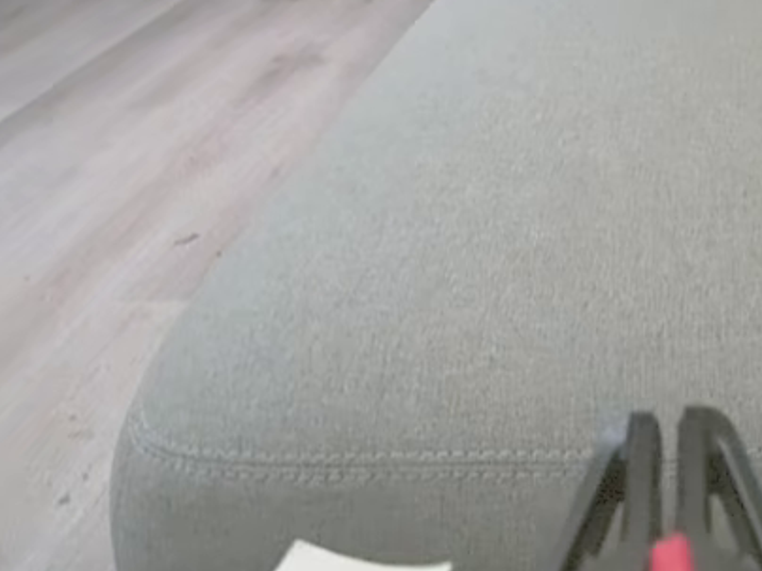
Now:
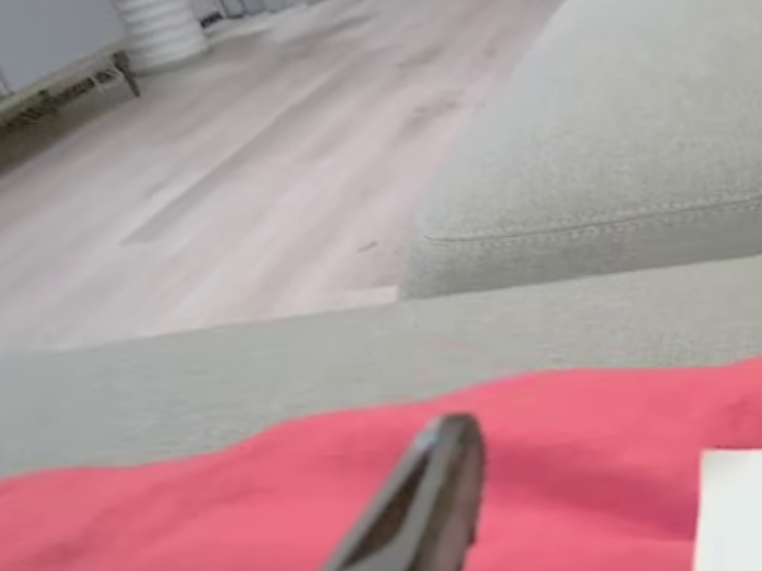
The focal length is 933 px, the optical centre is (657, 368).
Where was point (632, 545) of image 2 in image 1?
out of view
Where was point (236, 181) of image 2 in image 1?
[49, 126]
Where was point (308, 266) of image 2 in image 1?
[111, 258]
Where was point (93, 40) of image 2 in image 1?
out of view
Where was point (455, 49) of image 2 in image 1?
out of view
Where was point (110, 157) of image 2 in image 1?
out of view
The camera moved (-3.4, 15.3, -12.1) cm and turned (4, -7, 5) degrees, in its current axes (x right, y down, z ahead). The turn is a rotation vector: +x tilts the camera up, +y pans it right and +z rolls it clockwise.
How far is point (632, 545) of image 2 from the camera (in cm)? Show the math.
Match in image 1: out of view, so can't triangulate
Depth by eye ~ 18.4 cm
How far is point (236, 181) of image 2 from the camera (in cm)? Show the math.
Match in image 1: (49, 126)
Lens distortion: too large to triangulate
Depth by eye ~ 183.3 cm
